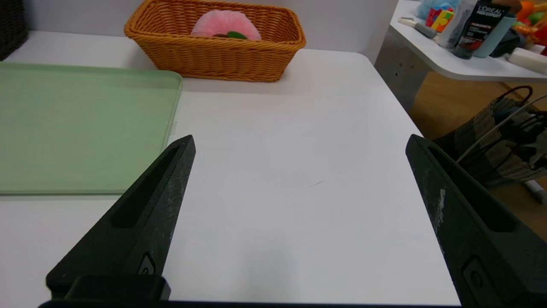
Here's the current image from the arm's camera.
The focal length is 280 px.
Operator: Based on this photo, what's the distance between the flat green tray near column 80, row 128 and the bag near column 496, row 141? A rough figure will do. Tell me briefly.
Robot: I'd say 145 centimeters.
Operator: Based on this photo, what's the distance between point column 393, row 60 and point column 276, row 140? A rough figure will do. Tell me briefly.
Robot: I'd say 75 centimeters.
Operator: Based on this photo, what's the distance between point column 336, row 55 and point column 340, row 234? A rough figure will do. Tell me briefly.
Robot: I'd say 46 centimeters.
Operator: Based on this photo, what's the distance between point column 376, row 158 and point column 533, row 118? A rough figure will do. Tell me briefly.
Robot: I'd say 115 centimeters.
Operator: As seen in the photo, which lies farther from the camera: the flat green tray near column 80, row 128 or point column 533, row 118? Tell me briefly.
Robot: That's point column 533, row 118.
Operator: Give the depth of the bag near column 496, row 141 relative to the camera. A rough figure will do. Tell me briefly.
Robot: Maybe 117 centimeters.
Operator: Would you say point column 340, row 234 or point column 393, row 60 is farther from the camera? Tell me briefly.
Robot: The more distant is point column 393, row 60.
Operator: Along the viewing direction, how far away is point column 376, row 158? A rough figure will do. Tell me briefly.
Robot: Point column 376, row 158 sits about 41 centimeters away.
